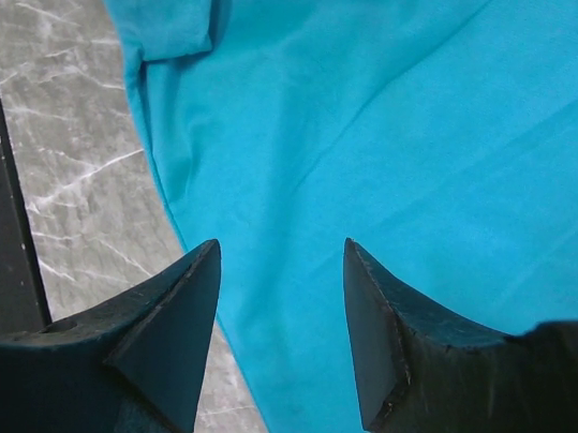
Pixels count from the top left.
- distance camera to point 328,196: 25.4 centimeters
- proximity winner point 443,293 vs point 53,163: Point 443,293
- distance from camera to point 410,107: 23.8 centimeters
